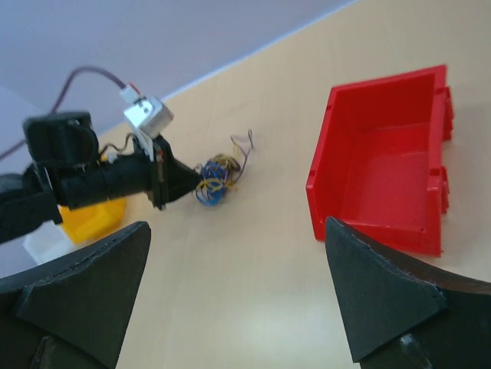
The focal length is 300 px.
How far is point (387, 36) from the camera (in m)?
0.476
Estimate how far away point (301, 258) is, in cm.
37.1
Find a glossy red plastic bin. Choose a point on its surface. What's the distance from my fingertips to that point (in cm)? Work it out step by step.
Where the fingertips would meet: at (236, 225), depth ≈ 14.9 cm
Glossy red plastic bin: at (377, 174), depth ≈ 36.3 cm
Ahead = object depth - fingertip depth = 36.3 - 14.9 = 21.4 cm
Right of the fingertips ≈ 16.2 cm
Down from the fingertips ≈ -3.3 cm
Distance = sqrt(ahead^2 + right^2 + down^2) = sqrt(21.4^2 + 16.2^2 + (-3.3)^2) = 27.0 cm
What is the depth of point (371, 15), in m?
0.523
